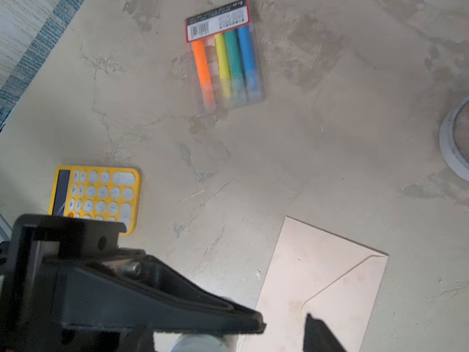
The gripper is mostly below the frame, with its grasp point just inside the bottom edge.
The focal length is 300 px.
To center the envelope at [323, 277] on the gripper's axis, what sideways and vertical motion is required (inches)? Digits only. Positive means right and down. [+4.0, +6.1]
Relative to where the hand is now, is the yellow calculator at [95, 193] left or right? left
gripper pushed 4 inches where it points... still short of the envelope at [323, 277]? yes
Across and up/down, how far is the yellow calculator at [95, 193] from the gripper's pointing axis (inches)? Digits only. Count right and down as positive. [-7.3, +5.1]
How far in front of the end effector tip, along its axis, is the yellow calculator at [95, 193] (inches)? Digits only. 11.9
